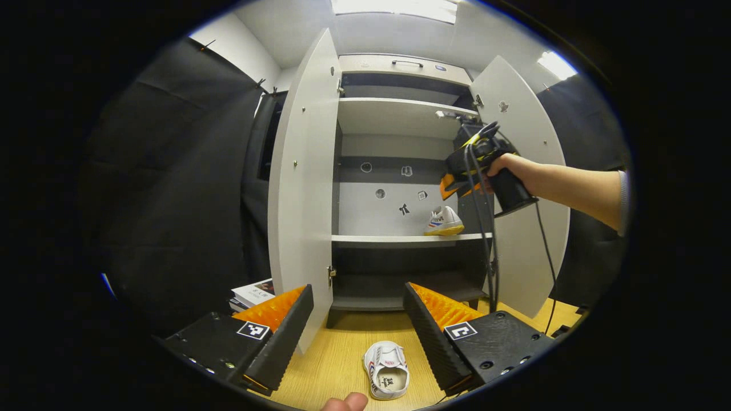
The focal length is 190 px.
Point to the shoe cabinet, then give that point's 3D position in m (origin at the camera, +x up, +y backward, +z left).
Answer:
[400, 114], at (0.352, -0.529, -0.119)

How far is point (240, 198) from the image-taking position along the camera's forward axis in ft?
2.515

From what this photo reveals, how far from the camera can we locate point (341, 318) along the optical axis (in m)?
0.482

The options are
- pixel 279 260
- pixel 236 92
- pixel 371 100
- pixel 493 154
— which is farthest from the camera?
pixel 236 92

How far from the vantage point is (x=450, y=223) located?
0.387 m

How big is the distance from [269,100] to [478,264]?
1.433 m

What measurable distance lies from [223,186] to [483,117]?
1080 millimetres

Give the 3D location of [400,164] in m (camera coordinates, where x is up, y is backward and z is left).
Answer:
(0.189, -0.679, -0.140)

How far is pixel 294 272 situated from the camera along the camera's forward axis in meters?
0.211

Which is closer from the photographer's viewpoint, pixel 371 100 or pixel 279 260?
pixel 279 260

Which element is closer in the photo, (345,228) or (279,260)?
(279,260)

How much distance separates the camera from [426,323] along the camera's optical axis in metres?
0.086

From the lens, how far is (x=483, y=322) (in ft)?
0.210

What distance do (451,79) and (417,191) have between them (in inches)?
20.99

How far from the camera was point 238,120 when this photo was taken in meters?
0.686

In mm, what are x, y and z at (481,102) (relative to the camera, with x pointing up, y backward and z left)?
(393, -413, -385)

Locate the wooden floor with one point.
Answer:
(337,365)

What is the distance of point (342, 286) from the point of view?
0.502m

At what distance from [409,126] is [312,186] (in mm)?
508
